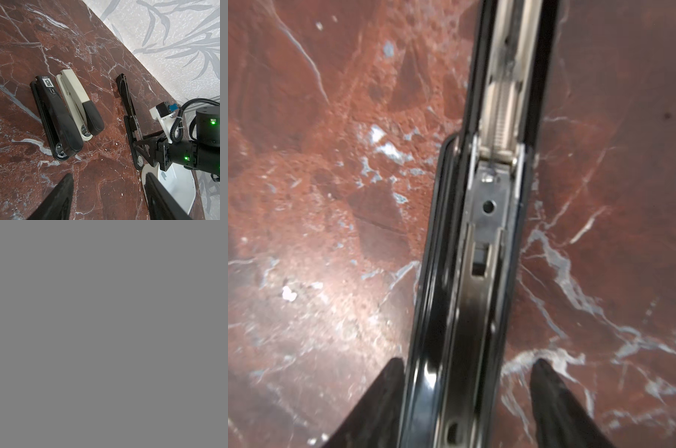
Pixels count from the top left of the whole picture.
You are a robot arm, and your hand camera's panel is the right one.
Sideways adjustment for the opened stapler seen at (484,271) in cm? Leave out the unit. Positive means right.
+0.7
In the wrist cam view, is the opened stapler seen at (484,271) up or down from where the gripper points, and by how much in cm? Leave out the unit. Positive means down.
-4.1
